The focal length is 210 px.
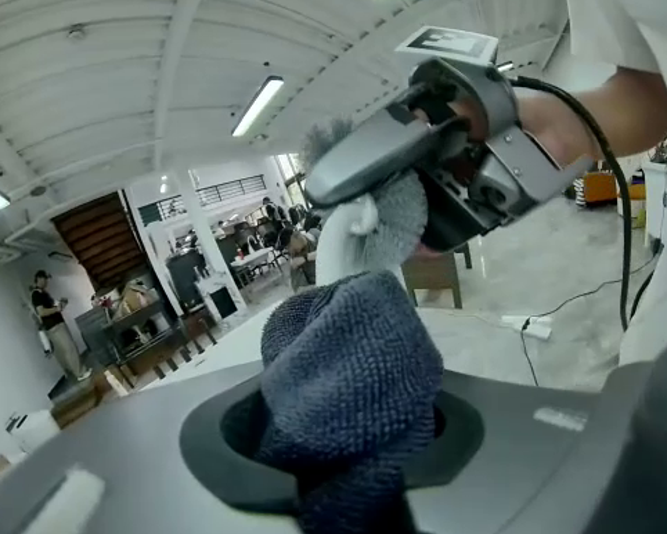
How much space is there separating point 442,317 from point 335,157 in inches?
68.85

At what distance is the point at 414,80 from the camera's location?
4.13 inches

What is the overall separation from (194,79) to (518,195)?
2742 millimetres

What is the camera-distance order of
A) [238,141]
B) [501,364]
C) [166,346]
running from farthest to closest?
[238,141] > [166,346] > [501,364]

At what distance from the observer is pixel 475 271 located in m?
1.93

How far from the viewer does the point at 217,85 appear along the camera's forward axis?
166.3 cm

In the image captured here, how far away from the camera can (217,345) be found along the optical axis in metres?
1.22

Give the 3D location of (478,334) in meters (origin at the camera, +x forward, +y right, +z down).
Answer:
(1.247, 0.988, 0.475)

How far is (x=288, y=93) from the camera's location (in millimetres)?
2396

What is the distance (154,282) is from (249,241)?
1.89 meters

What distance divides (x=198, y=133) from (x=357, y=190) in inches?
141.73

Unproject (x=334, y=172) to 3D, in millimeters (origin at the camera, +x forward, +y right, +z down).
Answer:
(109, 0, -53)

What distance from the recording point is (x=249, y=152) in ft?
11.39

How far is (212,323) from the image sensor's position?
289.6cm

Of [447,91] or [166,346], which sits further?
[166,346]

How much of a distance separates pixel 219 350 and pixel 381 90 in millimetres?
4495

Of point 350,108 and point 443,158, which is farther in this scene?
point 350,108

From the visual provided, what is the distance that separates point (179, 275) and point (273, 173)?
3154 millimetres

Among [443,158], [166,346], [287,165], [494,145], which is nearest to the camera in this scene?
[494,145]

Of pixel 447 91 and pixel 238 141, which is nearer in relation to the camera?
pixel 447 91

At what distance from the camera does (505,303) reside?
4.502 ft

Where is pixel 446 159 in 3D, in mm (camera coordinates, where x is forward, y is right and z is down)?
(132, 84, -78)

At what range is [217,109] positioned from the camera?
6.943ft
